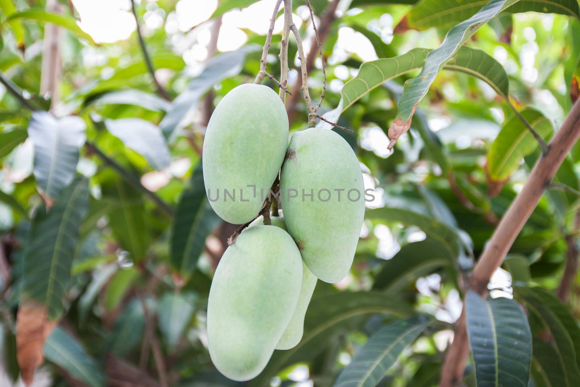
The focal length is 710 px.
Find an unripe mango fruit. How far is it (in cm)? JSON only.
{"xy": [252, 300], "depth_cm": 49.6}
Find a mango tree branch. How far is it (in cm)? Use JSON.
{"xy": [304, 77], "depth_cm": 54.2}
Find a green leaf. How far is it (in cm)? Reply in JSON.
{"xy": [416, 61], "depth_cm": 65.6}
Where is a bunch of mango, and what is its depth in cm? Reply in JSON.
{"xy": [291, 237], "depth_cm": 53.0}
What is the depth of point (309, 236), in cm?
51.9
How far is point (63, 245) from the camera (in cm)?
91.4
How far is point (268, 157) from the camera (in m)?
0.521
